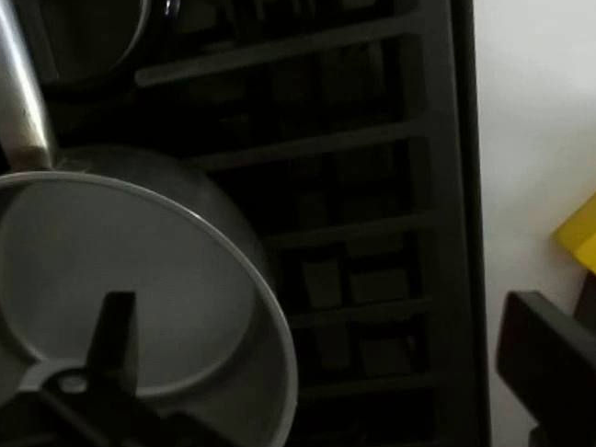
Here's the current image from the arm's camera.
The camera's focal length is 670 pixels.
Of the surface at (234, 35) and the surface at (487, 303), the camera is farther from the surface at (487, 303).
The range from the camera to the surface at (163, 316) is 38 cm.
The range from the camera to the surface at (118, 1) is 35 cm.
The distance from the camera to the surface at (114, 101) is 37 cm.
In camera coordinates, the surface at (83, 294) has a depth of 37 cm.
As far as I can tell, the surface at (435, 269) is 39 cm from the camera.
